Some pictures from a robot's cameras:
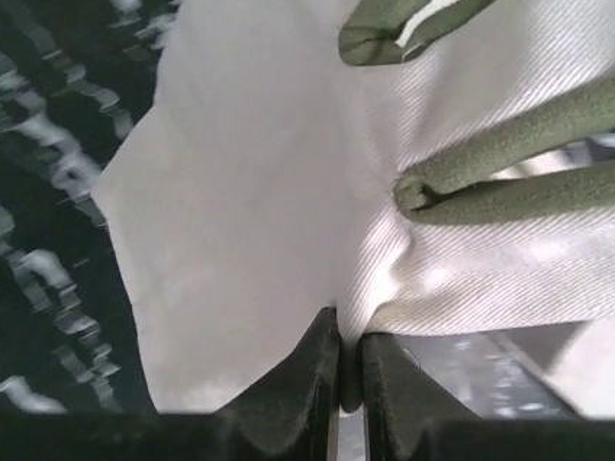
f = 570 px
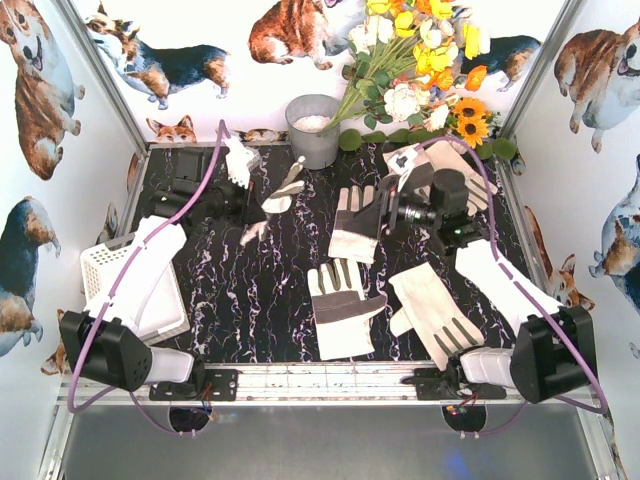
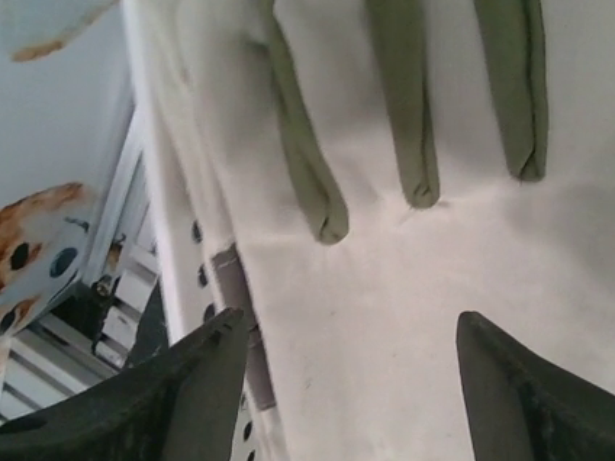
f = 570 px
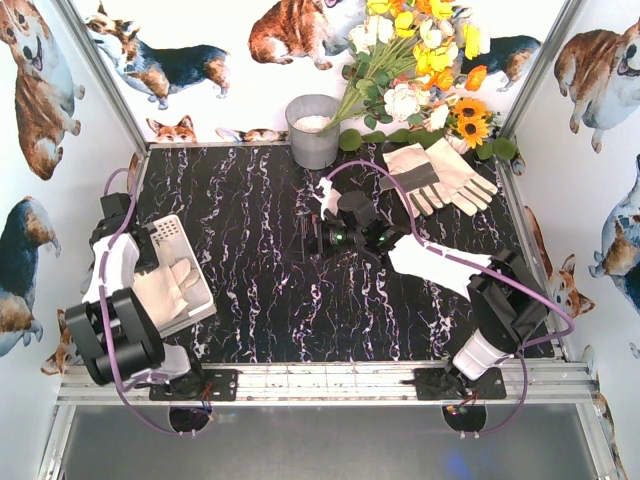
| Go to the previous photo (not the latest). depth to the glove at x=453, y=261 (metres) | 0.184 |
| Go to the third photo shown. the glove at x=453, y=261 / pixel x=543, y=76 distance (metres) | 0.066 |
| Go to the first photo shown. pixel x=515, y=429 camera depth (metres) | 0.032 |
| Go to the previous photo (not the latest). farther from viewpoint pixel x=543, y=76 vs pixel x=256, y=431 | pixel x=256, y=431 |
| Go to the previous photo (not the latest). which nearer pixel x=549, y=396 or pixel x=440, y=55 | pixel x=549, y=396 |
